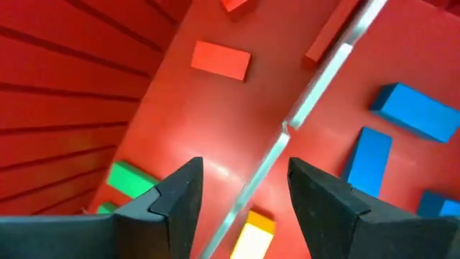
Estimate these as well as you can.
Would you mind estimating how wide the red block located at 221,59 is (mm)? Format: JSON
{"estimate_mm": 30}
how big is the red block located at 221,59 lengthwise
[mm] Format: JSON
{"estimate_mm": 62}
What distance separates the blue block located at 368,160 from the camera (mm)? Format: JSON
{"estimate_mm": 226}
